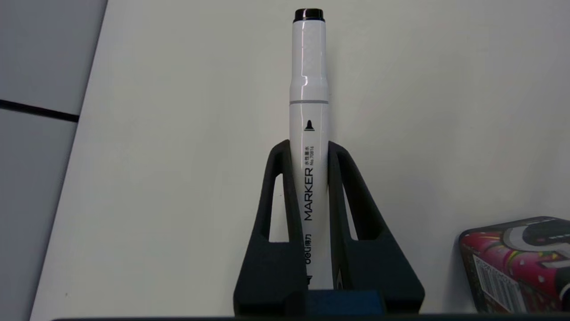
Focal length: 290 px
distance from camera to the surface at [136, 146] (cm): 18.3
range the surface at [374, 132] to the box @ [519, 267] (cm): 8.3
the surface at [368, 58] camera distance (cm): 15.2
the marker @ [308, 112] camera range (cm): 11.7
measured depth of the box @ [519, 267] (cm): 9.0
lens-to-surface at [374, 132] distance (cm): 15.0
